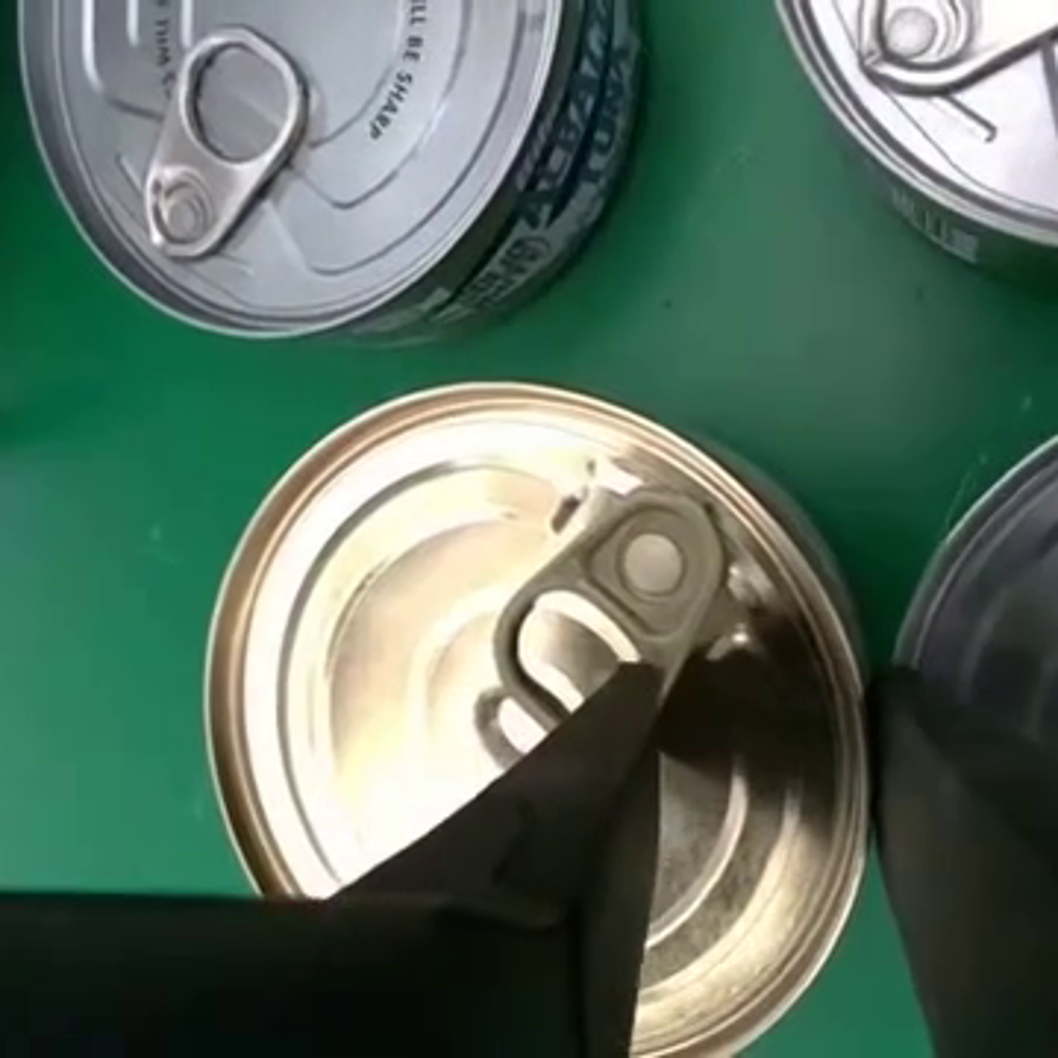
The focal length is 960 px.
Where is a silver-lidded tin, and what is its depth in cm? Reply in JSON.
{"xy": [336, 163], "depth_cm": 12.5}
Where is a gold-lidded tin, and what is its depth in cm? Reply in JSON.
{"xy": [421, 524], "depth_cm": 11.9}
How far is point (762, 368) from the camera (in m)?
0.142
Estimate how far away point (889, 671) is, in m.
0.101
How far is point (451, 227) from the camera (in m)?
0.122
